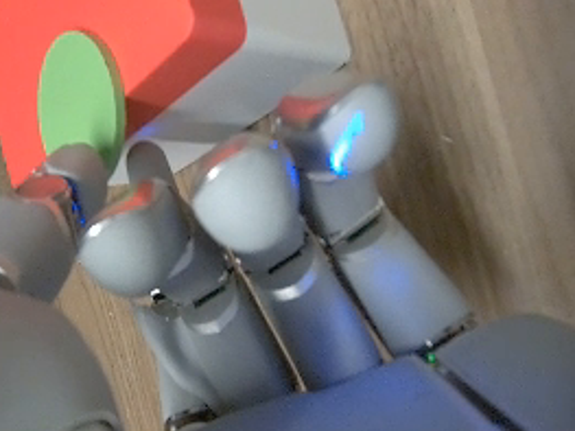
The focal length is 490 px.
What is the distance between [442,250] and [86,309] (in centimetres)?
23.2

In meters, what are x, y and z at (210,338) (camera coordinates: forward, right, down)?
(0.098, -0.016, 0.023)

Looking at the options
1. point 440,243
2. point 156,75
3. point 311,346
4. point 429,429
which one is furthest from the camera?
point 440,243

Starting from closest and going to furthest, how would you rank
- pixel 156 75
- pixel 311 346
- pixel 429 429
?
pixel 429 429 < pixel 311 346 < pixel 156 75

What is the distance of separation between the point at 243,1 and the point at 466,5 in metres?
0.07

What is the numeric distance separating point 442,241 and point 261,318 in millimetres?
102

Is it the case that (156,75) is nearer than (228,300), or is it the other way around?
(228,300)

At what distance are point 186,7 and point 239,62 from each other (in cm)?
3.0

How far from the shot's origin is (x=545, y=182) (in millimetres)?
169

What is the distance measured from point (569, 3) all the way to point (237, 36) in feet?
0.31

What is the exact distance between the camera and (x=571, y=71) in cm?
16.4

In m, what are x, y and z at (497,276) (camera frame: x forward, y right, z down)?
(0.177, 0.068, 0.020)

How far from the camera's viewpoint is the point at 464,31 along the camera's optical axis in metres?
0.18

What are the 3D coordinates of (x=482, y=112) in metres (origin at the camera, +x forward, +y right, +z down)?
(0.177, 0.061, -0.029)

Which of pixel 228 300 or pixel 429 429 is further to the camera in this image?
pixel 228 300

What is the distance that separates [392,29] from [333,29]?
0.067 ft

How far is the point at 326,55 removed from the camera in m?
0.19

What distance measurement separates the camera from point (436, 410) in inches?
2.92

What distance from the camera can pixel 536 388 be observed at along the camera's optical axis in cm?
7.5

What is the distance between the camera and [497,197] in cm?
17.6

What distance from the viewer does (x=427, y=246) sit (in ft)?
0.62

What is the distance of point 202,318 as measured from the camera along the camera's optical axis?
0.10 m

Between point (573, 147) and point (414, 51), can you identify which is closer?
point (573, 147)
